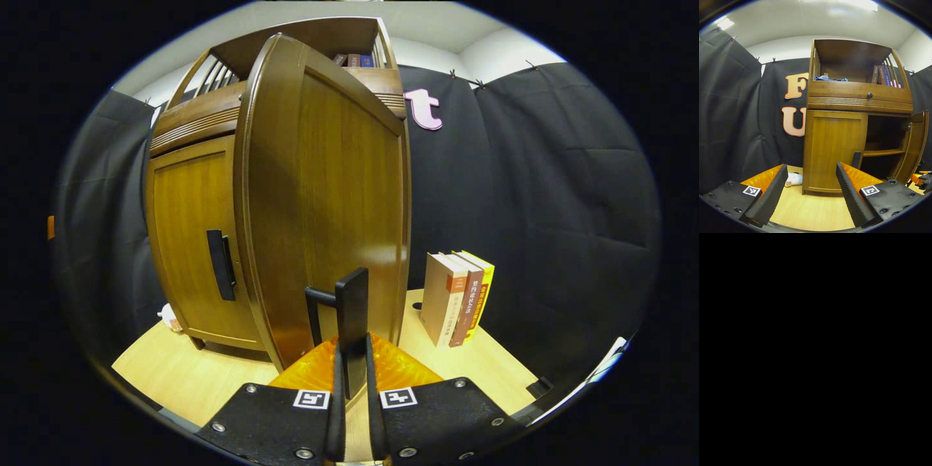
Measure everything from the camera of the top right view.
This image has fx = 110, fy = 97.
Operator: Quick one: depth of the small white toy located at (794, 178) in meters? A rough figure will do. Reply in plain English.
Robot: It's 0.60 metres away.
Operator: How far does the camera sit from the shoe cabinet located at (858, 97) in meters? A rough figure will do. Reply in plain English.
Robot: 0.44 metres.
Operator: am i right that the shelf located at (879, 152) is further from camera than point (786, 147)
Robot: nope
